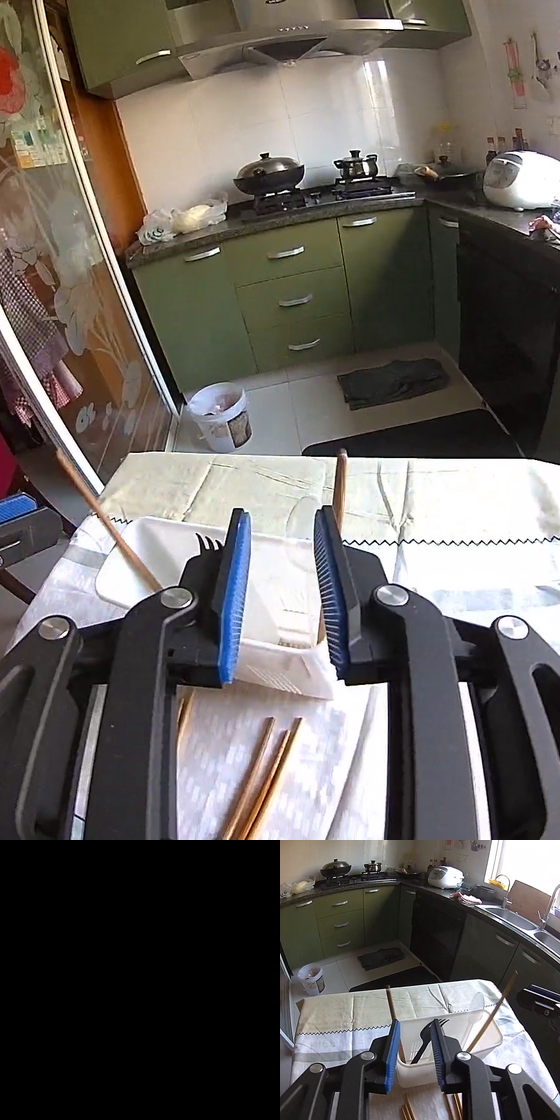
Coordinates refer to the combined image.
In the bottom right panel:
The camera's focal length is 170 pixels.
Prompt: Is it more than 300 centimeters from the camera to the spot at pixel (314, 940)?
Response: no

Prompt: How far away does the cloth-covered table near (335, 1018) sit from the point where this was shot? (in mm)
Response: It's about 367 millimeters away.

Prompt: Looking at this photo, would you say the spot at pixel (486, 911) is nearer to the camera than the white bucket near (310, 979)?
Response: yes

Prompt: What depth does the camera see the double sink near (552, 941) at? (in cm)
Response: Its depth is about 87.7 centimeters.

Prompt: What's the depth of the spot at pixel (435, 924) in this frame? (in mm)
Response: I'd say 1289 millimeters.

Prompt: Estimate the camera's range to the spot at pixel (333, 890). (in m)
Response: It's 1.165 meters away.

